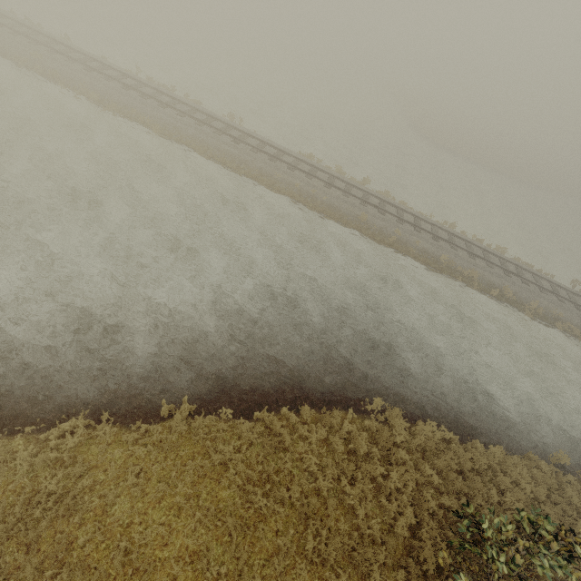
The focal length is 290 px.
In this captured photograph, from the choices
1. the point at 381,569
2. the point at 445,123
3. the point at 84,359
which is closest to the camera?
the point at 381,569

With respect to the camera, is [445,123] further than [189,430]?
Yes

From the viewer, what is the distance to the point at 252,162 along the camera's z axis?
64.3ft

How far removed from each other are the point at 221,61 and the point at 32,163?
107 ft

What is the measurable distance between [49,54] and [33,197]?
591 inches

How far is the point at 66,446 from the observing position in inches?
291

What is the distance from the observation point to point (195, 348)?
10344 mm

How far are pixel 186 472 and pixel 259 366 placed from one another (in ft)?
12.8

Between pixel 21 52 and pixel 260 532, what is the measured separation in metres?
30.2

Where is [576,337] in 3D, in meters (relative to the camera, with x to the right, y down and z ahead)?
(19.06, 3.12, 19.39)

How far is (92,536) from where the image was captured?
639cm

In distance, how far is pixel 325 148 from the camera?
1089 inches

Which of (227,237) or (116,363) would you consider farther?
(227,237)

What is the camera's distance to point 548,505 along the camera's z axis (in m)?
10.3

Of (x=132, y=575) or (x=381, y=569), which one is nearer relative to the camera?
(x=132, y=575)

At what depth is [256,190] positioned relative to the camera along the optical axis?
18.8 meters

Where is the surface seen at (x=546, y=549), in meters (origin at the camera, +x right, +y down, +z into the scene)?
(6.23, 6.30, 7.06)

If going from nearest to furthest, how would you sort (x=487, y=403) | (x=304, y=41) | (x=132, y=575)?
(x=132, y=575) → (x=487, y=403) → (x=304, y=41)

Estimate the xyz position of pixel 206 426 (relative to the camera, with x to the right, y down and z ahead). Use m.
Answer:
(-2.52, 4.08, 8.73)

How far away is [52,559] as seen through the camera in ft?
20.1

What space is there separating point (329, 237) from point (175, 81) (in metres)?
22.7
